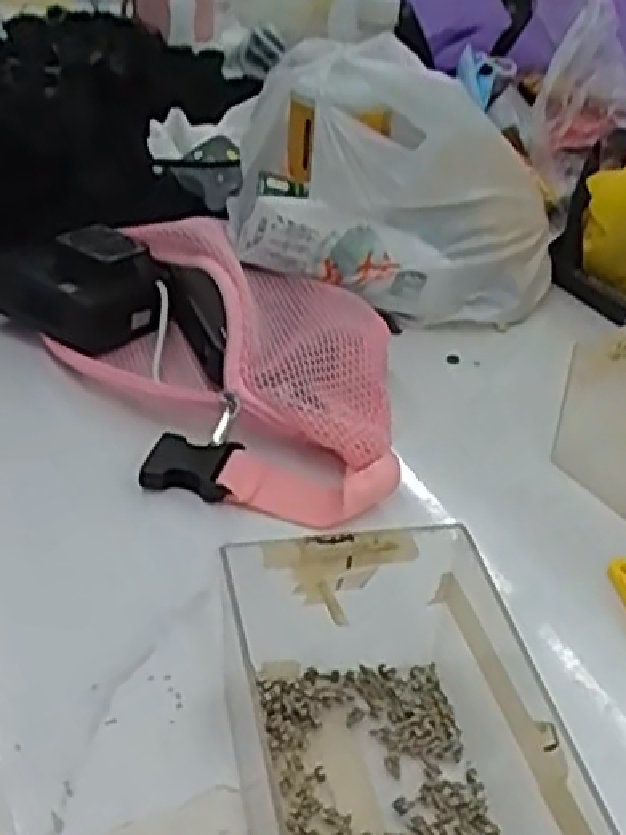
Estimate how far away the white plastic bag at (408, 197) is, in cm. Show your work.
Edge pixels: (227, 207), (545, 209)
Physical size ~ 20.9 cm
Apparent size = sqrt((545 - 227)**2 + (209 - 207)**2) = 318 px
Focal length ~ 970 px
Distance from the camera = focal length * physical size / apparent size = 970 * 20.9 / 318 = 63.8 cm
